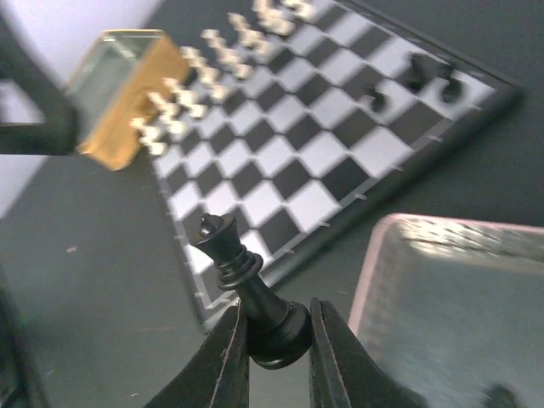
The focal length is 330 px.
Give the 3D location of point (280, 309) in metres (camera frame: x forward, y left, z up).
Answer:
(0.086, -0.003, -0.027)

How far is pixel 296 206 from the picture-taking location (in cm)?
25.6

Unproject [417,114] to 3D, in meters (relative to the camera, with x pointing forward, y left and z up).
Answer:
(0.237, -0.107, 0.065)

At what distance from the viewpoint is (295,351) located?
3.26 inches

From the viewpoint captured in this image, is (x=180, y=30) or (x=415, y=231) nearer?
(x=415, y=231)

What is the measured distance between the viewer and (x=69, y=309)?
0.370m

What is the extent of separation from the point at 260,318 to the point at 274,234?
0.563 feet

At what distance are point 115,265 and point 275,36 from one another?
0.995 feet

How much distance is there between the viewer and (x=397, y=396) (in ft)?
0.166

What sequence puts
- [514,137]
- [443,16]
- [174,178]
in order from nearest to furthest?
[514,137] < [443,16] < [174,178]

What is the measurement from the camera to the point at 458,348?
18.1 cm

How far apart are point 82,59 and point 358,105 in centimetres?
58.8

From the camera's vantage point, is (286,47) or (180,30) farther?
(180,30)

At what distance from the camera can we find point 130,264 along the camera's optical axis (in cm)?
34.8

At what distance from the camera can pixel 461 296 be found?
19.1cm

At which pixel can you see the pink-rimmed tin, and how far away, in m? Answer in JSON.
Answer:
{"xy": [459, 288], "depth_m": 0.193}

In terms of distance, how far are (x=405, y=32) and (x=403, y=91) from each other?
0.062 m

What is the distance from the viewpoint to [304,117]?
289 millimetres
